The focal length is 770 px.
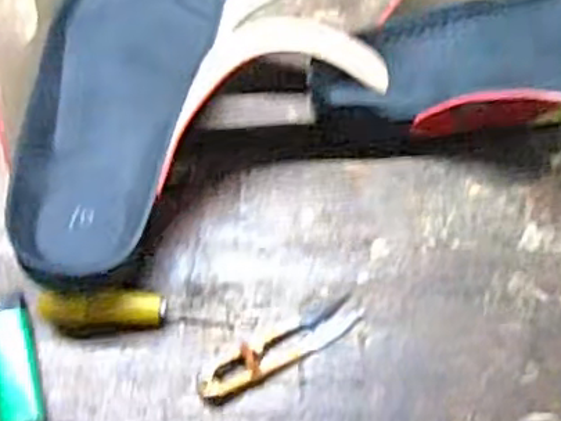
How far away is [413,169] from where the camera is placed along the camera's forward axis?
0.509 metres

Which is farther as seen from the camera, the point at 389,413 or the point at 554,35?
the point at 554,35

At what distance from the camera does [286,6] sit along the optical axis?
0.576 meters

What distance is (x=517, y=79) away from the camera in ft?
1.757

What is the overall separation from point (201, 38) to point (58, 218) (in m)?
0.167

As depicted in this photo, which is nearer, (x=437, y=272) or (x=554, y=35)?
(x=437, y=272)

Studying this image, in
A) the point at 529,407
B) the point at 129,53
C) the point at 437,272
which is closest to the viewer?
the point at 529,407

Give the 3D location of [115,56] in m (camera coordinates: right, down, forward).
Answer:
(-0.110, -0.103, 0.525)

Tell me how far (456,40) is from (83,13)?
259 millimetres

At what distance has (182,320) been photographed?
458 millimetres

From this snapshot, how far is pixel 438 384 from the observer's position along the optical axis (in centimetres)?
43.5

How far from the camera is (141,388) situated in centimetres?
43.7

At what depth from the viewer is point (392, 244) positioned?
0.480 metres

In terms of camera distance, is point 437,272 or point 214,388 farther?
point 437,272

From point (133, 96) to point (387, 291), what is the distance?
205mm

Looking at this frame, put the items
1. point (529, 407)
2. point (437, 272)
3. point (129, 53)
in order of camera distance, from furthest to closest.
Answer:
1. point (129, 53)
2. point (437, 272)
3. point (529, 407)

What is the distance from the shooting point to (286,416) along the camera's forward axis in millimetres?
427

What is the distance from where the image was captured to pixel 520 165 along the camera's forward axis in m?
0.503

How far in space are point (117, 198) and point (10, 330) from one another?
98 millimetres

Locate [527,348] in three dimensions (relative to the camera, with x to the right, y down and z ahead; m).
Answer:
(0.145, 0.081, 0.444)

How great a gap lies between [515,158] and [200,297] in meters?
0.225

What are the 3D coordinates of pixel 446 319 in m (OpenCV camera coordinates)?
(0.099, 0.065, 0.455)

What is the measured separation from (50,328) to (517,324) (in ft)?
0.905
